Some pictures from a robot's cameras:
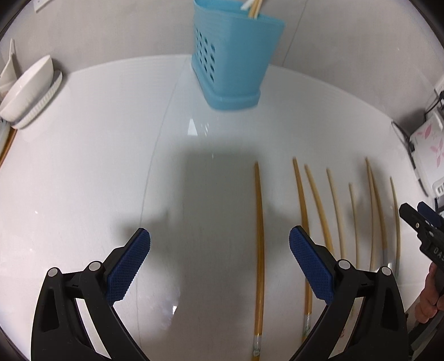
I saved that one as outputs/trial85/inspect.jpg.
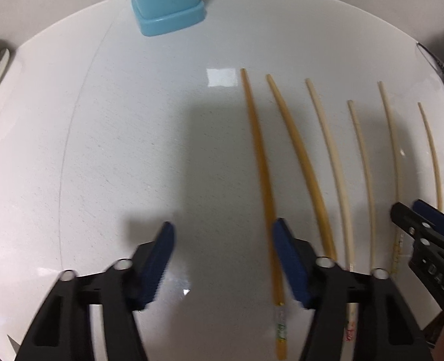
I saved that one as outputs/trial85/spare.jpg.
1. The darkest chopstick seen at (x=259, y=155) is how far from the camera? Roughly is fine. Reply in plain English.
6 inches or so.
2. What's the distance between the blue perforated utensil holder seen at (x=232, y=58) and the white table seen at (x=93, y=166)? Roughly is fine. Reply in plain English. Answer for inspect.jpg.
Around 8 inches.
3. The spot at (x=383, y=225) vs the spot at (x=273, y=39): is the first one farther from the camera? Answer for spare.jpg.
No
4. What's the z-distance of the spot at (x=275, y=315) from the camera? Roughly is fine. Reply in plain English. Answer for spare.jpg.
Close to 5 inches.
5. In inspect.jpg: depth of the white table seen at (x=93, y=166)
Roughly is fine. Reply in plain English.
Estimated at 7 inches.
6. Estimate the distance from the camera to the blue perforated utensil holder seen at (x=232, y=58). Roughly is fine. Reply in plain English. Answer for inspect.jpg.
Approximately 6 inches.
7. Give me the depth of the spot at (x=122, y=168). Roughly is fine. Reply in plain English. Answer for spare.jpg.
I'd say 5 inches.
